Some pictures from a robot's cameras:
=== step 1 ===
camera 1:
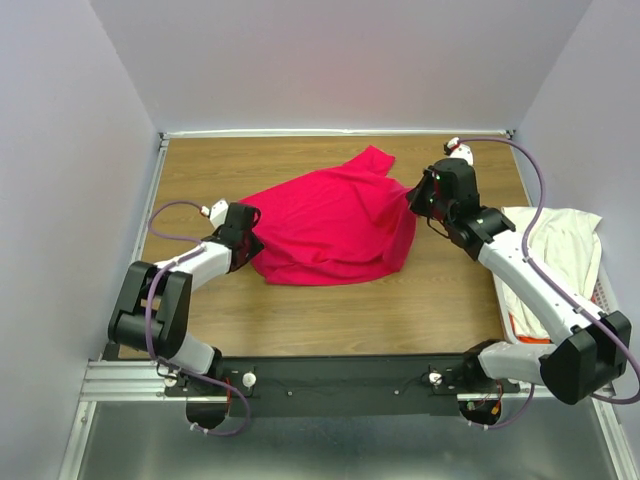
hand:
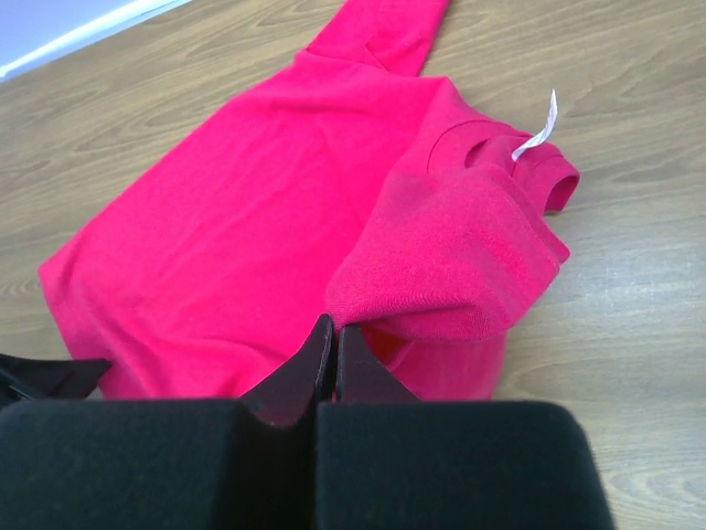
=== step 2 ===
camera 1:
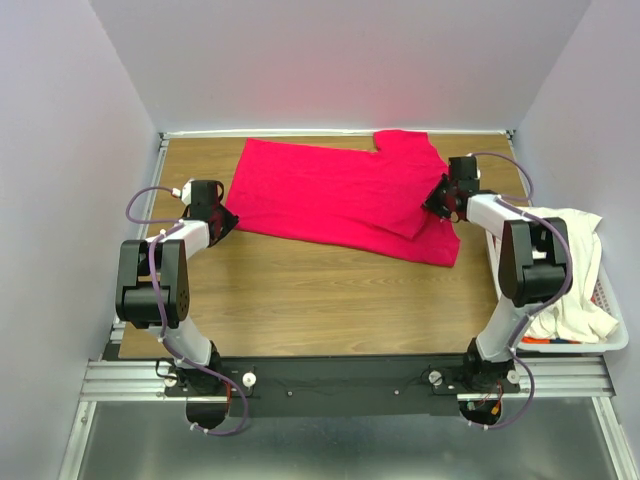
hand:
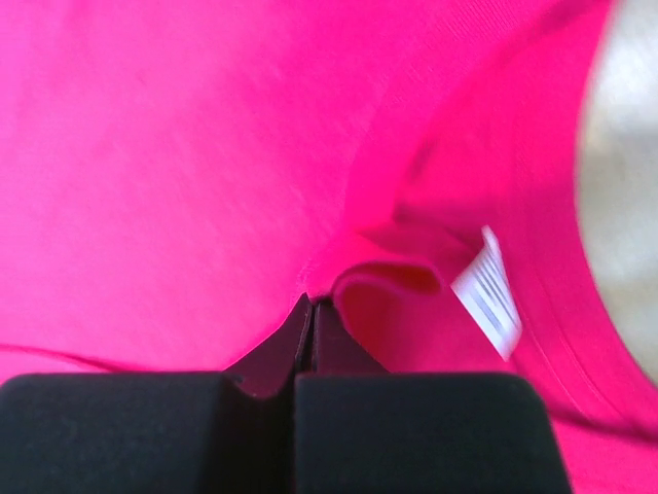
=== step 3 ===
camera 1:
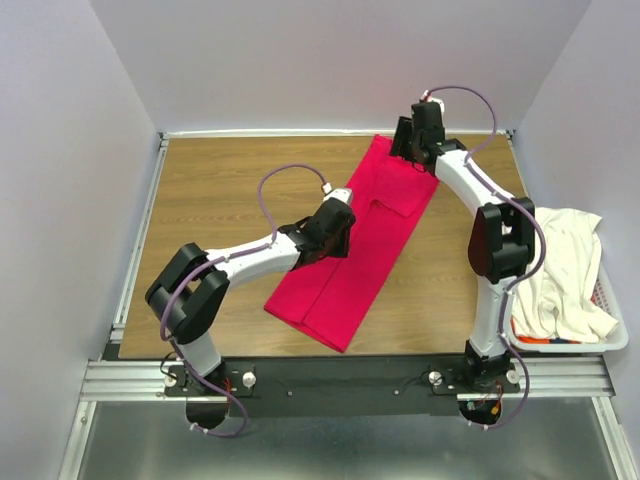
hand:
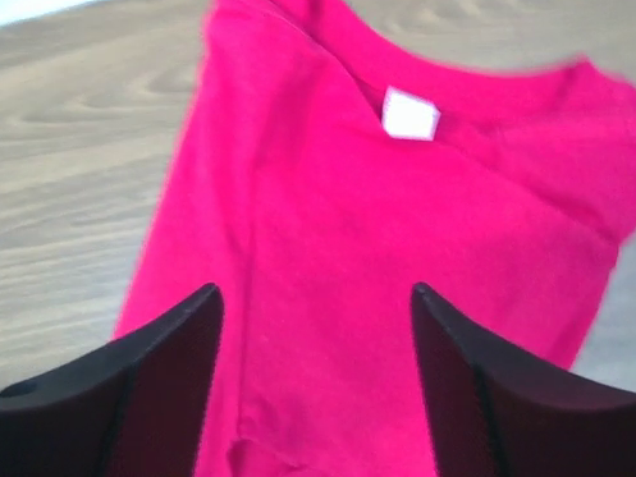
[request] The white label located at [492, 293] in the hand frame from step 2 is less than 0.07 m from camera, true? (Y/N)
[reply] N
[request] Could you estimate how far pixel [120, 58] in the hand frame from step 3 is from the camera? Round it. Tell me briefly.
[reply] Around 0.31 m.
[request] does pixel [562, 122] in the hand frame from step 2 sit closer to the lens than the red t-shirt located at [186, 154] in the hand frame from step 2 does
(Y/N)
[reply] Y
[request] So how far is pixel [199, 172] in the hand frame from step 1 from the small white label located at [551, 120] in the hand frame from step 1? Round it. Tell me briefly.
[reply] About 0.35 m, straight-line.
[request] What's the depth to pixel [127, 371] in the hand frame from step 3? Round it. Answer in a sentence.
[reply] Pixel [127, 371] in the hand frame from step 3 sits about 0.09 m away.
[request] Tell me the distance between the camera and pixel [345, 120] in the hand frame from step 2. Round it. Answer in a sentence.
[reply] I'd say 0.17 m.
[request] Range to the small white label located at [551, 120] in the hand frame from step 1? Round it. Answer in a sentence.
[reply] The small white label located at [551, 120] in the hand frame from step 1 sits about 0.30 m away.
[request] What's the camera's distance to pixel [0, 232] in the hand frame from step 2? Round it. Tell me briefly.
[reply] Roughly 0.31 m from the viewpoint.
